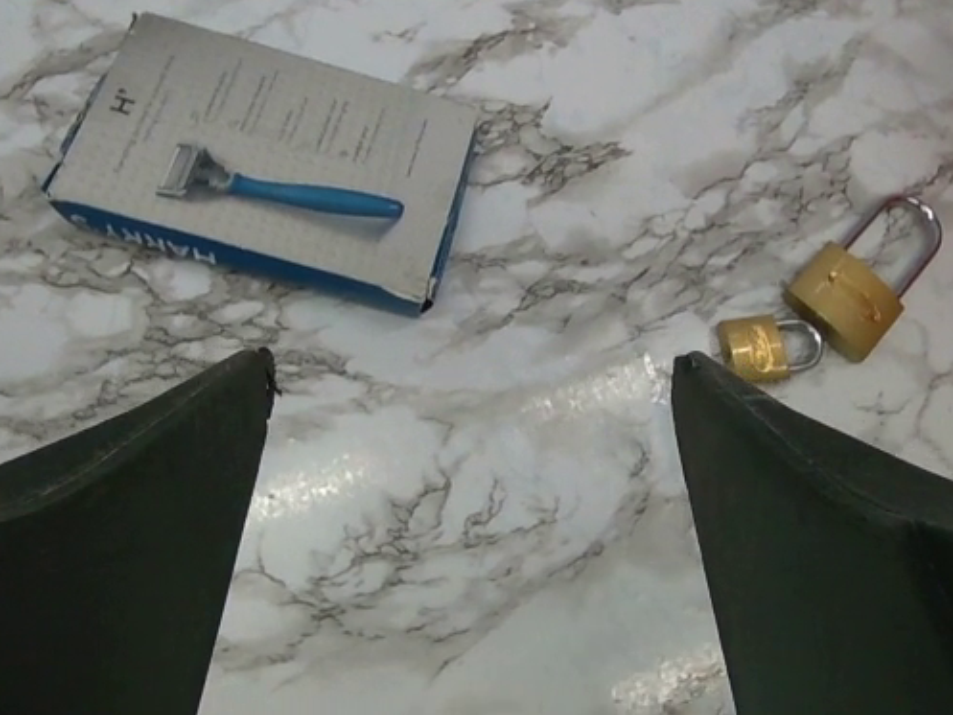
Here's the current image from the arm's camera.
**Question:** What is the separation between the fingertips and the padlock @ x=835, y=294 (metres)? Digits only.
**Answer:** 0.329

